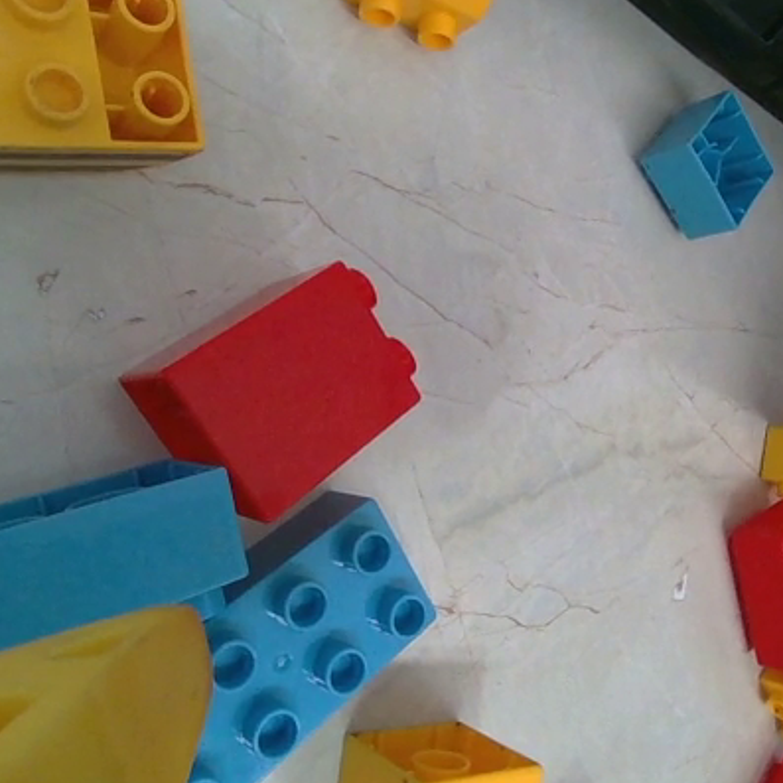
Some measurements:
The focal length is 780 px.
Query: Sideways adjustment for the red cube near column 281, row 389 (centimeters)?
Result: I'd say 4.0 centimeters left.
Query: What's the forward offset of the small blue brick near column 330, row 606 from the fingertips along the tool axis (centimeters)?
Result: The small blue brick near column 330, row 606: 4.5 centimeters.
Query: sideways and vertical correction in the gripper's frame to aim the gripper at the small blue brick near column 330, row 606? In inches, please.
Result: The sideways and vertical offset from the gripper's axis to the small blue brick near column 330, row 606 is 1.4 inches left and 1.5 inches down.
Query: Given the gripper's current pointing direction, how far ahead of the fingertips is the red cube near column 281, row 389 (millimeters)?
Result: 50 millimeters more.
